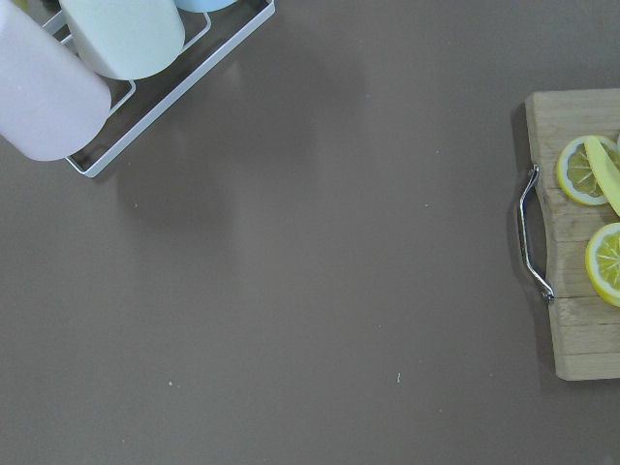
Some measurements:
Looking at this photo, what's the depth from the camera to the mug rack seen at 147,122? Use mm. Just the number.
390
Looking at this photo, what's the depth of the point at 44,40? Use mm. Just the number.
261
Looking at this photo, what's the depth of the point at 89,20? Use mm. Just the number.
270
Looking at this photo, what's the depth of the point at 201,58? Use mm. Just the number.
396
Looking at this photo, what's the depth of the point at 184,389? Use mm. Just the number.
365
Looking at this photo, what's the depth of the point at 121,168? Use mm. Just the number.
389
